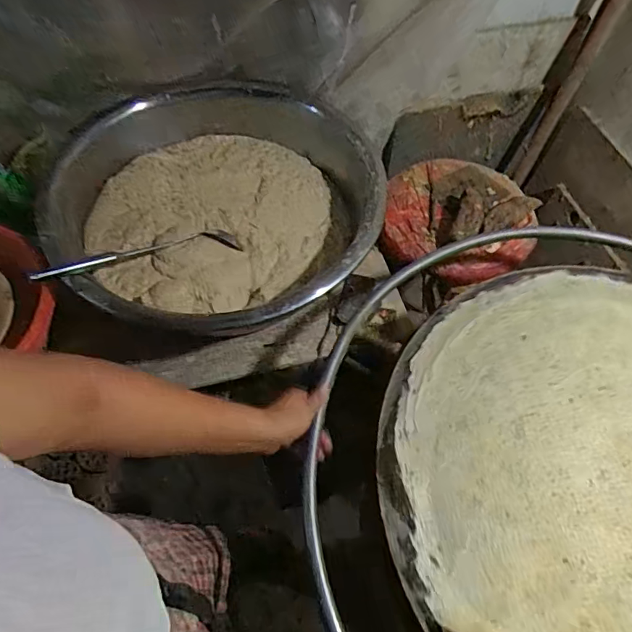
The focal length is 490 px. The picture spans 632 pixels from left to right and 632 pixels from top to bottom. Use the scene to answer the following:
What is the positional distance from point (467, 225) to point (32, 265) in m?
0.80

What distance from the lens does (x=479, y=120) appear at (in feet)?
4.03

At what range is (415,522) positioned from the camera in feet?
1.80

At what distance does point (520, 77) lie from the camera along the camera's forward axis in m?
1.20

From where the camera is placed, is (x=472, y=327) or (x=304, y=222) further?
(x=304, y=222)

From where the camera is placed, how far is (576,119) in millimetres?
1242

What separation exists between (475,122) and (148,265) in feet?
2.85

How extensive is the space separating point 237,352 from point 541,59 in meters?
1.00

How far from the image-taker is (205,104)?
1023mm

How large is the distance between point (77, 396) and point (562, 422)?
557mm

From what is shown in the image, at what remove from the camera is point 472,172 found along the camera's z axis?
1.06 m

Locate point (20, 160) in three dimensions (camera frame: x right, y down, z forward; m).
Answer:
(-0.538, -0.283, 0.897)

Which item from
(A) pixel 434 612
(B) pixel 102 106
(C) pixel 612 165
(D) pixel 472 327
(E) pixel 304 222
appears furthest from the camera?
(C) pixel 612 165

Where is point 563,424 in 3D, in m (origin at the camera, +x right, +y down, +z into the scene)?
(0.313, 0.137, 0.621)

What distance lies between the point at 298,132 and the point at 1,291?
2.166 feet

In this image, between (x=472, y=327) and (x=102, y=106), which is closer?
(x=472, y=327)

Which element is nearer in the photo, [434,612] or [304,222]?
[434,612]

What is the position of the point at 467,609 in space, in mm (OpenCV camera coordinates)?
(157, 303, 508)

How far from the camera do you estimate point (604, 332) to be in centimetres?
70.0

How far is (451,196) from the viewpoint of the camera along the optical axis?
1017 mm

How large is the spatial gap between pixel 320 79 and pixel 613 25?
2.115ft

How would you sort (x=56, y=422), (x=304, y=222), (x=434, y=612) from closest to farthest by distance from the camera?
(x=56, y=422) < (x=434, y=612) < (x=304, y=222)

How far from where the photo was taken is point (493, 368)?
66.7 centimetres
